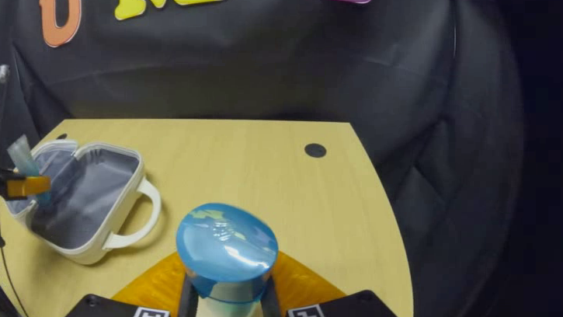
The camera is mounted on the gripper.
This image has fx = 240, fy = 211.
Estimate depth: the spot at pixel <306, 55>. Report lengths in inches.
It's roughly 20.7 in from the lens.
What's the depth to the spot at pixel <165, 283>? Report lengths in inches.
Its depth is about 3.5 in.
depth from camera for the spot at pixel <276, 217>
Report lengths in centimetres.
I'd say 40.1 cm.
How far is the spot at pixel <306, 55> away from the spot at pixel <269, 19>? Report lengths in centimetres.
Just about 13.5 cm.
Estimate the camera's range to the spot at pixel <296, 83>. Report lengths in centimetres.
Roughly 58.1 cm from the viewpoint.
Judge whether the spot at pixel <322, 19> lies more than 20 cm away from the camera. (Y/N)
Y.
